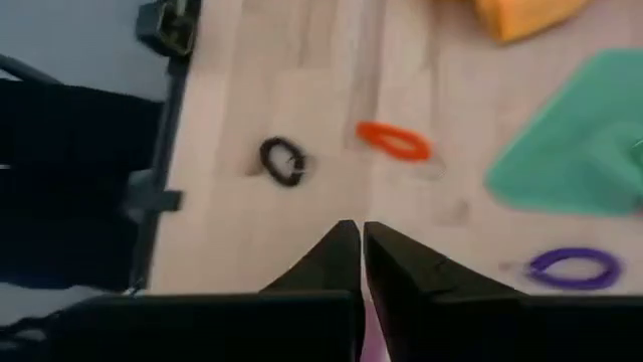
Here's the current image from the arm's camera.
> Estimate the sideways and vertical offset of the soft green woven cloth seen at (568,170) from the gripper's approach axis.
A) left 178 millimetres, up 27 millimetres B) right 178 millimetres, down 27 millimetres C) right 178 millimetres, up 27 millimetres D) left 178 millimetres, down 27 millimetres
B
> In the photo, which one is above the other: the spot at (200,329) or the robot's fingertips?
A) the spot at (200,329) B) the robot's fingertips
B
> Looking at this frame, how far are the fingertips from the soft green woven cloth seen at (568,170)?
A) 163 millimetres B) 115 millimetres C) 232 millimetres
C
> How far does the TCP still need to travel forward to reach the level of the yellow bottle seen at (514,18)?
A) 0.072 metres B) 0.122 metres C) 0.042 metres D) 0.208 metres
D
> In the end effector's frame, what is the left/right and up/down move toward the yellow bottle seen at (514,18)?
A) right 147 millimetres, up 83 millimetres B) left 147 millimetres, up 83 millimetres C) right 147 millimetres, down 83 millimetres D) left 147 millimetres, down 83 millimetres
A
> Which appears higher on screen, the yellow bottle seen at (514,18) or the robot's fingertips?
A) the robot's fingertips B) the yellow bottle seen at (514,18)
B
